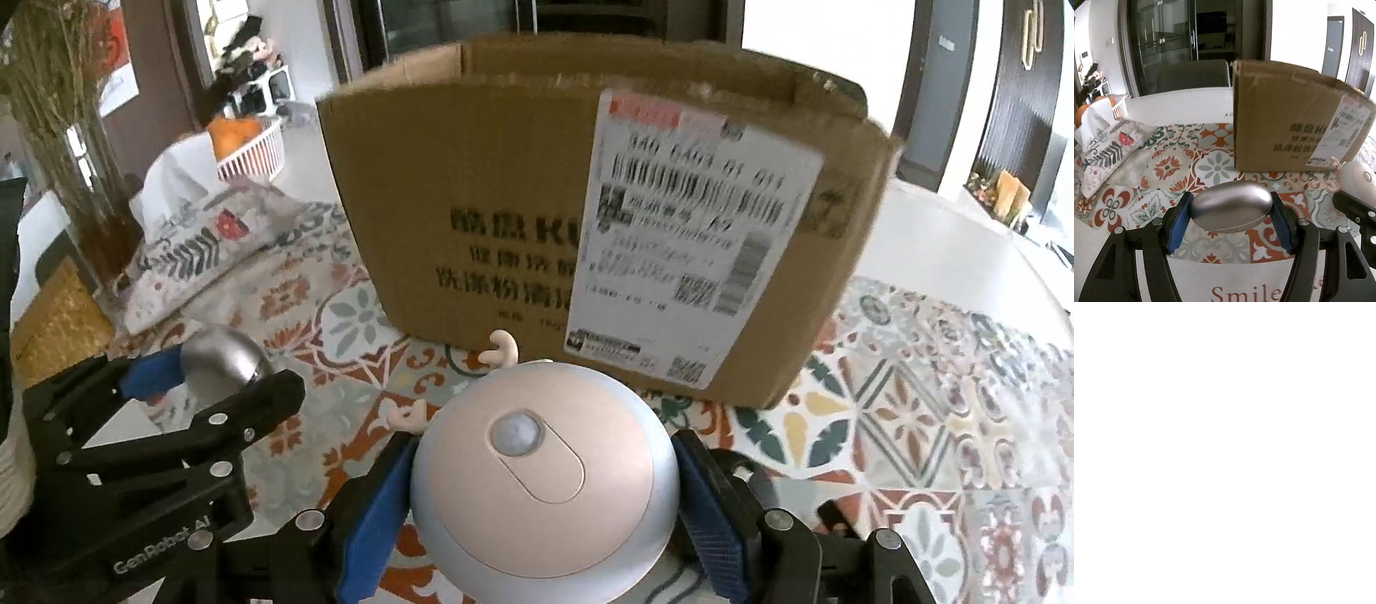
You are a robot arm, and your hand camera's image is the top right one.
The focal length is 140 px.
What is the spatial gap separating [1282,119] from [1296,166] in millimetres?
95

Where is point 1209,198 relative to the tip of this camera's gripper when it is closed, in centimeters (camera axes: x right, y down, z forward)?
(-1.5, -0.9, -3.6)

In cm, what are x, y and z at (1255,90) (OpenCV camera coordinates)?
(3.0, -6.0, 13.0)

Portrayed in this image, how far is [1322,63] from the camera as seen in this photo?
104.3 cm

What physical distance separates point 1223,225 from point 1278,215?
0.037 metres

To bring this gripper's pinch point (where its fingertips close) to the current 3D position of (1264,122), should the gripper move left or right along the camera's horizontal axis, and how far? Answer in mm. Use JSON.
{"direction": "right", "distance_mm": 41}

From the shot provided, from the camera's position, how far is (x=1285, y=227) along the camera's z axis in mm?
65

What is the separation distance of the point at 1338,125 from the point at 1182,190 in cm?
24.8

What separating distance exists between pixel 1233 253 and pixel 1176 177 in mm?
149

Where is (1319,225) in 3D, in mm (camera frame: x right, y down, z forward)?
(137, 106, 152)

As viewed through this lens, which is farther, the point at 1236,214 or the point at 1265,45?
the point at 1265,45

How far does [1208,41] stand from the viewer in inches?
93.33

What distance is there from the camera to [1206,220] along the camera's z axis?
0.283ft

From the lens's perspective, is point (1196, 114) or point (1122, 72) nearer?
point (1196, 114)

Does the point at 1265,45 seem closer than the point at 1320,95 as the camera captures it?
No

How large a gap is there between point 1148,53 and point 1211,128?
1556 millimetres

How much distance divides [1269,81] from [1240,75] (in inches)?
1.14

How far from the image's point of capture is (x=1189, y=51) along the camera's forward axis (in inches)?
46.38

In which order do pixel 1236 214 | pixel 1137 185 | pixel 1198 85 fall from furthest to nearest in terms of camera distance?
pixel 1198 85, pixel 1137 185, pixel 1236 214

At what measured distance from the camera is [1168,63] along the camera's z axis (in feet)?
4.151

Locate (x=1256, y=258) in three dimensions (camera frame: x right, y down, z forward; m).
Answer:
(0.037, 0.128, 0.133)

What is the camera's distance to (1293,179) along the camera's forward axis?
217mm

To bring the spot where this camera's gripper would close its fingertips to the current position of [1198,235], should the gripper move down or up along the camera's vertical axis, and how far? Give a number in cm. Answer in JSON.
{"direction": "down", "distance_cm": 6.7}

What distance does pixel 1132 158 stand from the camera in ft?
0.878

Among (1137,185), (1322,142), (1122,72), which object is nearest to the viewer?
(1322,142)

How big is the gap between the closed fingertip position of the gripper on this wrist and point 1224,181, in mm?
92

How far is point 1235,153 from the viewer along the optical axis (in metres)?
0.200
